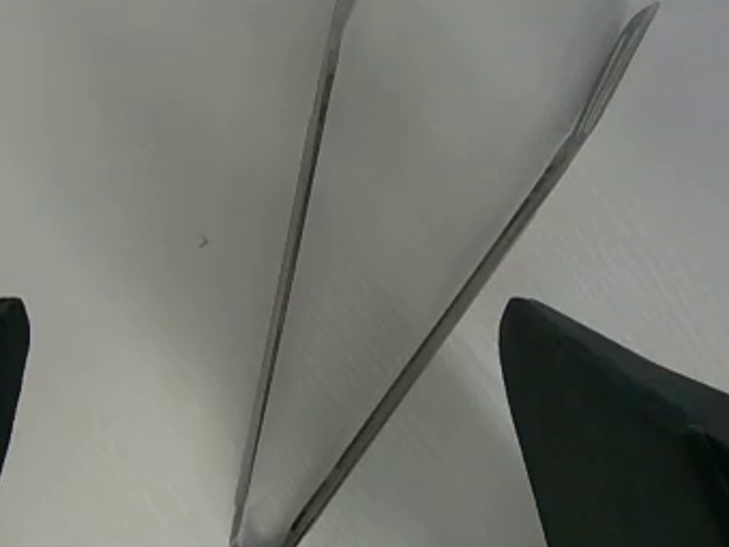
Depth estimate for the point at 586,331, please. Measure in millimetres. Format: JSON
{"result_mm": 131}
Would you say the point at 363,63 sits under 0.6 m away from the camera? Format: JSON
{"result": true}
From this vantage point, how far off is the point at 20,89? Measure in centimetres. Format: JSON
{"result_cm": 33.8}
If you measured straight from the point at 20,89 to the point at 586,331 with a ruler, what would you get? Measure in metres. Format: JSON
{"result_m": 0.287}
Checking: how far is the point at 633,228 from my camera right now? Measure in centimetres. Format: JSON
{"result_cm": 34.6}
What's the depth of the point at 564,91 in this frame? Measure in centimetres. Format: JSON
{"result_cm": 34.0}
